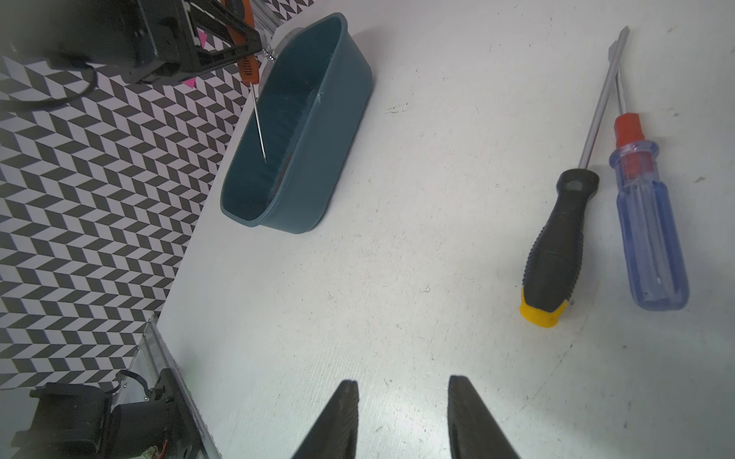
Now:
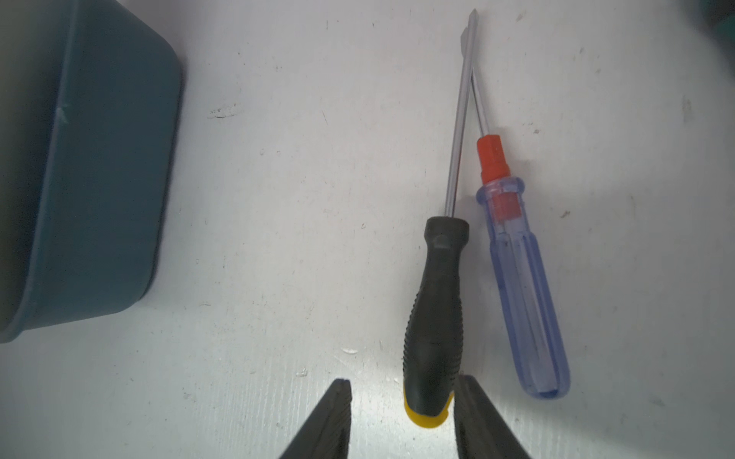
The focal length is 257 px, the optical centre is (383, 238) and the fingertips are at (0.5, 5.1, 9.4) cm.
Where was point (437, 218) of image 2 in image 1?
[571, 170]
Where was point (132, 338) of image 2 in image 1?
[299, 255]
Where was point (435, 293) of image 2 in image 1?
[562, 222]
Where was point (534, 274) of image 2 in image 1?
[661, 212]
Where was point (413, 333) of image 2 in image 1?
[539, 248]
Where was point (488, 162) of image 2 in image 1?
[624, 132]
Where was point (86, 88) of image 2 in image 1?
[332, 85]
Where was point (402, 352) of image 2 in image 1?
[524, 267]
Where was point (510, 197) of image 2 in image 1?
[644, 155]
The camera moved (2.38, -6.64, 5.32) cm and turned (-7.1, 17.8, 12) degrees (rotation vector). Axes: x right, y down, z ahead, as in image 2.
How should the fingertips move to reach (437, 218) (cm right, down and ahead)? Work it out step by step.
Same point in image 1: (571, 170)
Lens distortion: small
Corrected for the turn = (571, 170) rotated by (7.1, -17.8, -12) degrees = (456, 121)
Shift in y = 121 - 218 = -97 px
Pixels from centre = 121 - 238 = -117 px
Depth = (focal length × move down - pixels from centre × move ahead) / shift = (257 × (-6.64) - (-117) × 5.32) / (-97) = (-1706.48 - (-622.44)) / (-97) = -1084.04 / (-97) = 11.2 cm
Right of the camera = (x - centre x) × depth / focal length = (437 - 383) × 11.2 / 257 = 2.4 cm
Down from the camera = (y - centre y) × depth / focal length = (218 - 238) × 11.2 / 257 = -0.9 cm
Offset = (right, down, depth) - fingertips = (2.4, -0.9, 11.2) - (0.5, 5.1, 9.4) = (1.9, -6.0, 1.8) cm
Would the fingertips close on that exact spot? no
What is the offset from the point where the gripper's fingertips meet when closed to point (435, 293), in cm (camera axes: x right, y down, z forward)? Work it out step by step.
Same point in image 1: (562, 222)
Lens distortion: small
Corrected for the turn = (562, 222) rotated by (7.1, -17.8, -12) degrees = (456, 169)
Shift in y = 169 - 293 = -124 px
Pixels from centre = 169 - 238 = -69 px
Depth = (focal length × move down - pixels from centre × move ahead) / shift = (257 × (-6.64) - (-69) × 5.32) / (-124) = (-1706.48 - (-367.08)) / (-124) = -1339.4 / (-124) = 10.8 cm
Right of the camera ≈ 2.2 cm
Down from the camera ≈ 2.1 cm
Offset = (right, down, depth) - fingertips = (2.2, 2.1, 10.8) - (0.5, 5.1, 9.4) = (1.7, -3.0, 1.4) cm
Would the fingertips close on that exact spot? no
